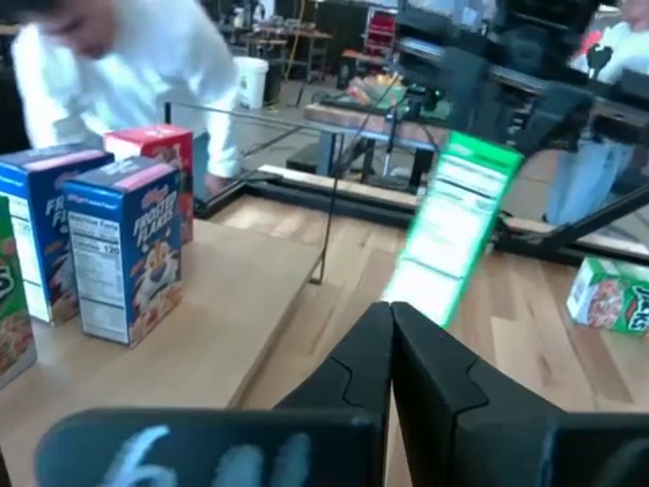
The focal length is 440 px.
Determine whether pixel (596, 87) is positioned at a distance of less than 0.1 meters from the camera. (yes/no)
no
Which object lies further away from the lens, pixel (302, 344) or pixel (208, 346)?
pixel (302, 344)
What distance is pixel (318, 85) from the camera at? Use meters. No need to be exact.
5.10
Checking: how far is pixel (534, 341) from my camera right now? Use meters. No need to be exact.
0.47
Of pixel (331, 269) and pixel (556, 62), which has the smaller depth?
pixel (556, 62)
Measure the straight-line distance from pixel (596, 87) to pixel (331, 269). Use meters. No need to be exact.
0.37
